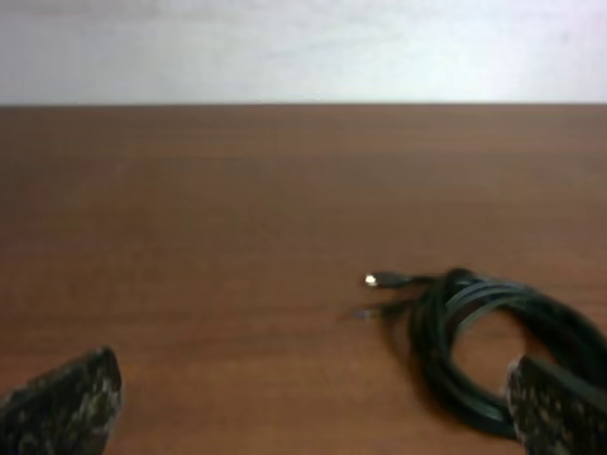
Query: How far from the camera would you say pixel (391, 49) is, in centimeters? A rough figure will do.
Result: 57 cm
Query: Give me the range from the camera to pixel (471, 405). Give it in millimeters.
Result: 238 mm
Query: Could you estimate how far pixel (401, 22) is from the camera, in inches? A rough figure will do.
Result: 21 in
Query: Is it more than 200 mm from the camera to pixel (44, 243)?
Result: Yes
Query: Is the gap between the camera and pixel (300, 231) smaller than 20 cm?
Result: No
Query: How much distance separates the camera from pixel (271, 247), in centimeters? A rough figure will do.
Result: 37 cm
